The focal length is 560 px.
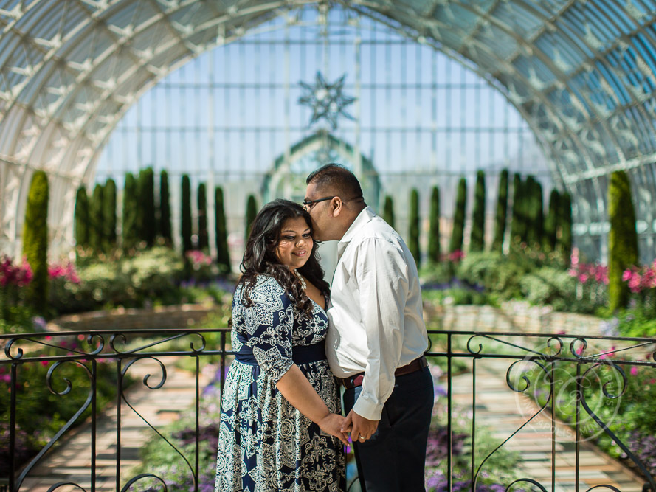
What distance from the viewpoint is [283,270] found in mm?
2135

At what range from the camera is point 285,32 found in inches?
761

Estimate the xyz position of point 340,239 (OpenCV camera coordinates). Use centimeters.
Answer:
(5, -3, 235)

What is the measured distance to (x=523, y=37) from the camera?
1520 centimetres

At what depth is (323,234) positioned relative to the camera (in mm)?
2320

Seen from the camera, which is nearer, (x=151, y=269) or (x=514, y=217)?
(x=151, y=269)

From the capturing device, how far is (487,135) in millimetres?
19996

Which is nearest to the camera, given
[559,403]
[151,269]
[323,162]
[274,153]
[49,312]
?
[559,403]

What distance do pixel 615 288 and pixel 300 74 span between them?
504 inches

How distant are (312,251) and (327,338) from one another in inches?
14.7

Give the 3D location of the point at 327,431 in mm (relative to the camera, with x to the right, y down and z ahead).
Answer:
(-3, 705, 2117)

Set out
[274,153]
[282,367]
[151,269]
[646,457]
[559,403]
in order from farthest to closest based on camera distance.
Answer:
[274,153] > [151,269] > [559,403] > [646,457] > [282,367]

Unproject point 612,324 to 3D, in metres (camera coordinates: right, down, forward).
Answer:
(4.67, 1.30, 9.20)

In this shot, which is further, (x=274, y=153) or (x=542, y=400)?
(x=274, y=153)

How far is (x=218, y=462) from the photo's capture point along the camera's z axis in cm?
226

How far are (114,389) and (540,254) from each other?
1204cm

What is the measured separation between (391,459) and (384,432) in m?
0.11

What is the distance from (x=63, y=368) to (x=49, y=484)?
248cm

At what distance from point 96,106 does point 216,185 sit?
468 cm

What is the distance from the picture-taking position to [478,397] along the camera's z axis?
24.1 ft

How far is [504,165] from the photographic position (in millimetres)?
20081

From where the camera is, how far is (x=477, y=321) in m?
12.6

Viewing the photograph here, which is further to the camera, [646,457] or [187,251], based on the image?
[187,251]
